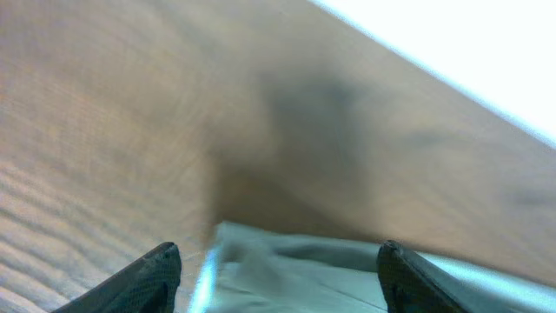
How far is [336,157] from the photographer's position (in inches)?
10.01

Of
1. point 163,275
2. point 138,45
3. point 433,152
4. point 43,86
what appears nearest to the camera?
point 163,275

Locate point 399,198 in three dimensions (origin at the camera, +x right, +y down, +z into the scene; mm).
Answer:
(109, 38, 257)

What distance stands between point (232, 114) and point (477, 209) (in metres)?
0.254

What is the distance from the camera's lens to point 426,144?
28.6cm

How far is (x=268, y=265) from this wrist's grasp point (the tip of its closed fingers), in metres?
0.123

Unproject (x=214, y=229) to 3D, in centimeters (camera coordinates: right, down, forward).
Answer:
(-4.9, 5.4, 20.8)

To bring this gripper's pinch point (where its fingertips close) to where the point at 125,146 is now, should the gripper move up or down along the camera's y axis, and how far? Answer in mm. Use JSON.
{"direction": "up", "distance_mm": 42}

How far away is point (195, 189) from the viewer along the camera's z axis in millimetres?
214

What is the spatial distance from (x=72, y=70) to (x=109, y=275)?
0.158 m

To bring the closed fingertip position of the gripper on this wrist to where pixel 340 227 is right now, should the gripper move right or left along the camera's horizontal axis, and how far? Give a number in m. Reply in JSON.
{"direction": "right", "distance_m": 0.051}

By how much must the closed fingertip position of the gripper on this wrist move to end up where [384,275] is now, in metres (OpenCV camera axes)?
(0.034, 0.004, -0.006)

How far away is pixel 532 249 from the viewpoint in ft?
0.908

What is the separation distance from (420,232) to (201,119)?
0.216m

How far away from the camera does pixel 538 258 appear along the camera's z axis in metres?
0.275

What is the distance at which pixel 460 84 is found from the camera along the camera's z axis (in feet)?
1.069

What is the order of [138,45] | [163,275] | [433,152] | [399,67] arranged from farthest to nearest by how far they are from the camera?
1. [399,67]
2. [433,152]
3. [138,45]
4. [163,275]

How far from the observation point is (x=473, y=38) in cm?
30.3

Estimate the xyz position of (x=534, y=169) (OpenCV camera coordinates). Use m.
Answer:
(0.287, 0.014, 0.315)

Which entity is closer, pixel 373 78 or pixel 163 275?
pixel 163 275

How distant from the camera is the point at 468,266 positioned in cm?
25.3

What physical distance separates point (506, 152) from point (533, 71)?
9.3cm

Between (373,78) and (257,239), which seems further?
(373,78)

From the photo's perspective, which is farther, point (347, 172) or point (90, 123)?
point (347, 172)

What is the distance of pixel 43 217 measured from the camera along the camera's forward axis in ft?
0.601

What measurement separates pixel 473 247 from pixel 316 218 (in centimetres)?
15.8

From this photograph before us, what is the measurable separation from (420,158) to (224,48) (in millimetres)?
218
